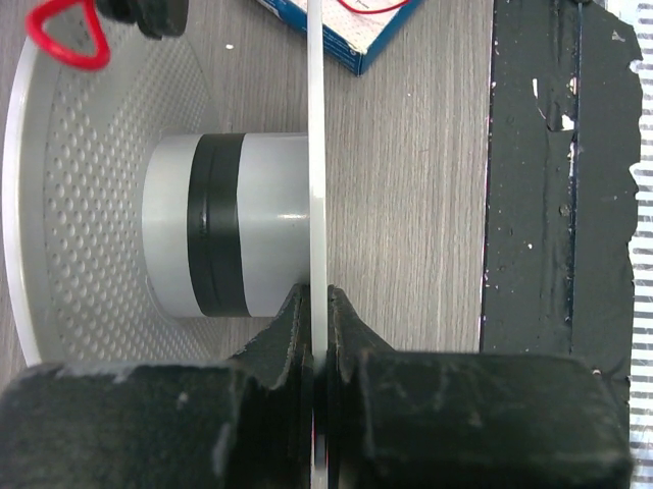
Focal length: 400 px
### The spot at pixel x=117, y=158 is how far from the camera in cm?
~12.6 centimeters

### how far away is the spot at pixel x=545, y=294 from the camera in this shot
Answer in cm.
~27.4 centimeters

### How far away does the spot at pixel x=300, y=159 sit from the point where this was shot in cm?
~14.9 centimeters

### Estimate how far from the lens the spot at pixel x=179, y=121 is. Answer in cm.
~17.2 centimeters

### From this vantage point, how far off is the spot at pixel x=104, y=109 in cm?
~11.8 centimeters

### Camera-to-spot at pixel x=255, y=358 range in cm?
~8.1 centimeters

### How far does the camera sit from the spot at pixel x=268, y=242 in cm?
~14.3 centimeters

